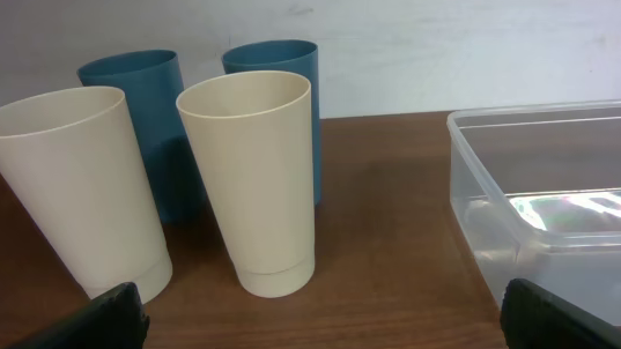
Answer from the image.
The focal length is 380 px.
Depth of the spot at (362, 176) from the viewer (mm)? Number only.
461

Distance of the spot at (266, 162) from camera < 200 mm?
no

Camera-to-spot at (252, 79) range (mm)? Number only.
293

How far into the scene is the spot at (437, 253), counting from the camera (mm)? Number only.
336

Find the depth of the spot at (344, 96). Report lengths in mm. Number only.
609

